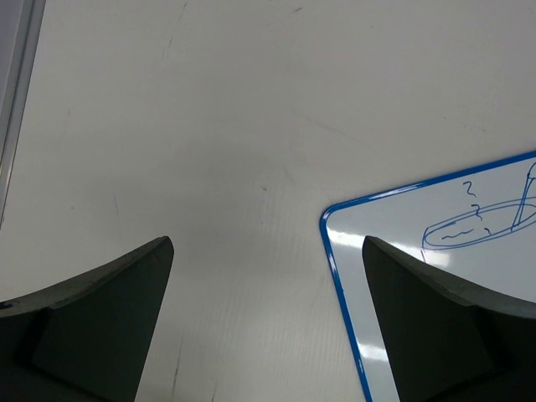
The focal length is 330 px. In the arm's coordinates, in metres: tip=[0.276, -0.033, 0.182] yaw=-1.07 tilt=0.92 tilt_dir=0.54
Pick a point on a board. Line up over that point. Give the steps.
Board: pixel (464, 221)
Where the gripper would land: (279, 229)
Gap right in the image: about 0.178 m
Gap up in the image: about 0.007 m
Image right, in the arm's axes = (cos(yaw), sin(yaw)) = (cos(-1.07), sin(-1.07)) = (0.480, -0.877)
Image up, in the arm's axes = (-sin(yaw), cos(yaw)) = (0.877, 0.480)
Move = gap right * image right + gap up * image up = 0.178 * (0.480, -0.877) + 0.007 * (0.877, 0.480) = (0.092, -0.153) m
Target = tip + move = (0.276, -0.033) + (0.092, -0.153) = (0.368, -0.186) m
Length of the move = sqrt(0.092^2 + (-0.153)^2) = 0.179 m
Lined up before moving (within 0.02 m)? 0.179 >= 0.02, so no
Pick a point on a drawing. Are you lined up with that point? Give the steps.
Drawing: pixel (490, 222)
Where the gripper would land: (279, 229)
Gap right in the image: about 0.203 m
Gap up in the image: about 0.006 m
Image right, in the arm's axes = (cos(yaw), sin(yaw)) = (cos(-1.07), sin(-1.07)) = (0.480, -0.877)
Image up, in the arm's axes = (-sin(yaw), cos(yaw)) = (0.877, 0.480)
Move = gap right * image right + gap up * image up = 0.203 * (0.480, -0.877) + 0.006 * (0.877, 0.480) = (0.103, -0.175) m
Target = tip + move = (0.276, -0.033) + (0.103, -0.175) = (0.379, -0.208) m
Length of the move = sqrt(0.103^2 + (-0.175)^2) = 0.203 m
Lined up (within 0.02 m)? 0.203 >= 0.02, so no
